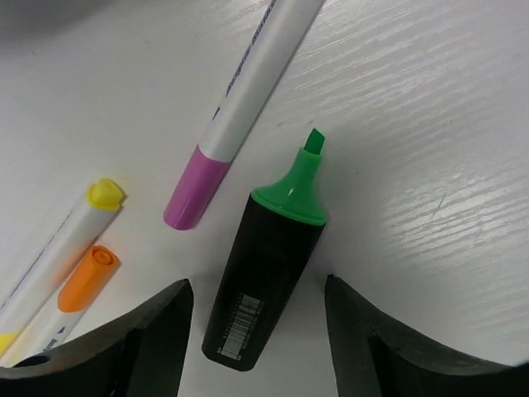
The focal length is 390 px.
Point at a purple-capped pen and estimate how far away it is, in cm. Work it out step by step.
Pixel: (236, 108)
Endpoints: (222, 99), (256, 118)
Size in the image = √((256 − 222)² + (118 − 99)²) = 39 px
Real size ≈ 1.2 cm
Distance = focal length × real size / size in the image = 390 × 1.2 / 39 = 12.0 cm
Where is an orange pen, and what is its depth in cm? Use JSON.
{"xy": [84, 284], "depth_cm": 15.4}
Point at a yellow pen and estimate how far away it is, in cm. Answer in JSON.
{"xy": [50, 284], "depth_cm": 15.9}
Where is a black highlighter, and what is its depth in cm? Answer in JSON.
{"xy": [267, 256], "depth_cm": 13.2}
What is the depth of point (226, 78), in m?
0.126
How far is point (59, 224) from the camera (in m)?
0.154
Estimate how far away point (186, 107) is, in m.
0.131
